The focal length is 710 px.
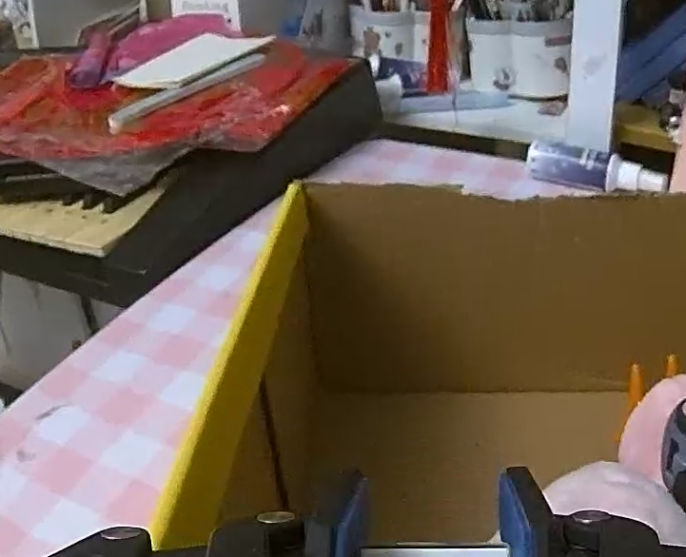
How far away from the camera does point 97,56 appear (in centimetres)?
71.5

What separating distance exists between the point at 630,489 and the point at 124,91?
61.3 centimetres

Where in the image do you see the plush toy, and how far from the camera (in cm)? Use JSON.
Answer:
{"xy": [591, 487], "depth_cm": 17.9}

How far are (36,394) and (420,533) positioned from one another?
0.238m

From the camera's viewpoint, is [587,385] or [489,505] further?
[587,385]

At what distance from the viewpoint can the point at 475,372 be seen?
352 mm

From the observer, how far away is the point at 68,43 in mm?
1012

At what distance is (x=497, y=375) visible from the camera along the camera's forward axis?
1.153ft

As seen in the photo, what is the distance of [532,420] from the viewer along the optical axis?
0.339m

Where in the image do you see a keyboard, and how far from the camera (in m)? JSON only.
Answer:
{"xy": [105, 226], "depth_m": 0.530}

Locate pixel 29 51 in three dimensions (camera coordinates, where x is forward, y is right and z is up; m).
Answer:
(0.914, -0.457, 0.324)

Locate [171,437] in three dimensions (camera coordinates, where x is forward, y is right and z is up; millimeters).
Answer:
(350, -89, -80)

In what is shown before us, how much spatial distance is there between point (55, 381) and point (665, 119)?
1.731 ft

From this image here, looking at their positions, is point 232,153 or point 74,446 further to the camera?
point 232,153

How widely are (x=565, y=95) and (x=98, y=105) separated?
496 millimetres

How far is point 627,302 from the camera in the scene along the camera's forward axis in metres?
0.320

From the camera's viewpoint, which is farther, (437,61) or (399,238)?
(437,61)

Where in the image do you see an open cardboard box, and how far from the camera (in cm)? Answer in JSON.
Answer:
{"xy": [239, 354], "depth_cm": 21.8}

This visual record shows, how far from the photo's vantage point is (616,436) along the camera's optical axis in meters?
0.322

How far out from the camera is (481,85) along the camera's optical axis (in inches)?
31.17
